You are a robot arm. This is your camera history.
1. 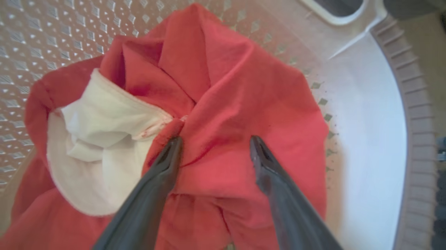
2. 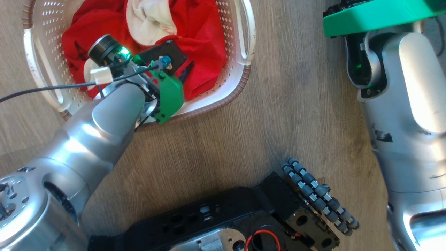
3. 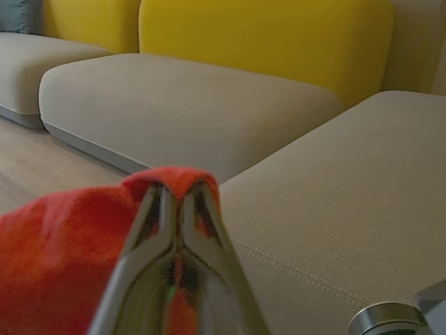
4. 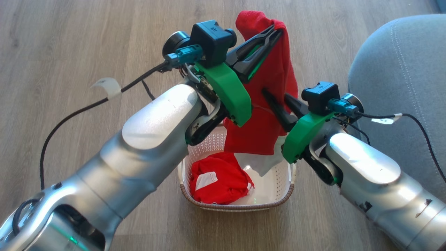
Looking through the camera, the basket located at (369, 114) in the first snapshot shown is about 0.105 m away.
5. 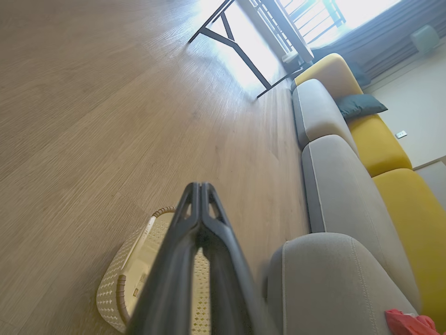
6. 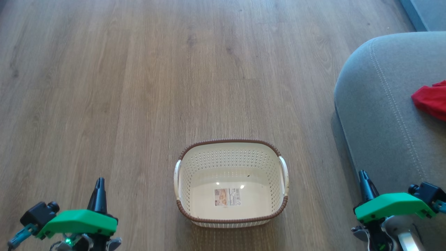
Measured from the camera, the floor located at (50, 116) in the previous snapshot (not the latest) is 0.510 m away.
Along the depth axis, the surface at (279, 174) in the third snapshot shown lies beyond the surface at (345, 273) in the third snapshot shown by 0.194 m.
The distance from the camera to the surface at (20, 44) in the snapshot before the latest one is 0.522 m.
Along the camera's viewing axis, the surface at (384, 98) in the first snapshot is 0.098 m out.
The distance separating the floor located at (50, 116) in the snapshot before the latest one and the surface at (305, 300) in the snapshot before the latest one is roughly 0.814 m.
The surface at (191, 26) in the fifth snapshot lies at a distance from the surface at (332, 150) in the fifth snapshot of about 1.242 m.
